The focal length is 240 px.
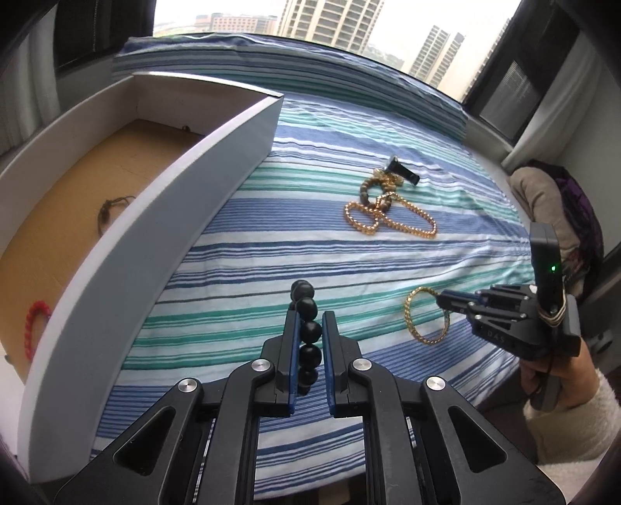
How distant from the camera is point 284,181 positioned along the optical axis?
32.3cm

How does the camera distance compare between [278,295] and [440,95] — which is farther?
[440,95]

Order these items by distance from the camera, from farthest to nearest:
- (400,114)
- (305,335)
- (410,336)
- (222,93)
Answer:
(400,114) → (222,93) → (410,336) → (305,335)

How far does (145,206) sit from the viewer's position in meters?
0.13

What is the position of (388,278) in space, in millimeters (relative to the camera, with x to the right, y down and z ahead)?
(98, 26, 282)

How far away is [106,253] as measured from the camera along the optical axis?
0.350 feet

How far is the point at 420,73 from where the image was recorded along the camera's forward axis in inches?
26.81

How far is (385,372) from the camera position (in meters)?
0.07

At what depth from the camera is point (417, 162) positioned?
0.48 metres

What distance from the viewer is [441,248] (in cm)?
34.2

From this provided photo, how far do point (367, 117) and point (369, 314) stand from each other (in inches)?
20.95

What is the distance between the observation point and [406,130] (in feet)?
1.93

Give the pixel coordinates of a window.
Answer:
(330,23)

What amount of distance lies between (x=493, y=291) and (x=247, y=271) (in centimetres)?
28.2

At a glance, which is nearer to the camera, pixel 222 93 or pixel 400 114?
pixel 222 93

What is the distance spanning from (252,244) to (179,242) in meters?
0.08

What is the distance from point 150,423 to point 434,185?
1.807ft

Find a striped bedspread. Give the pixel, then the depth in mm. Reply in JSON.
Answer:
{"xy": [388, 253], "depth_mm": 303}

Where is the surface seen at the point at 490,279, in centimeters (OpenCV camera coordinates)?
(33.6, 4.1, 34.8)
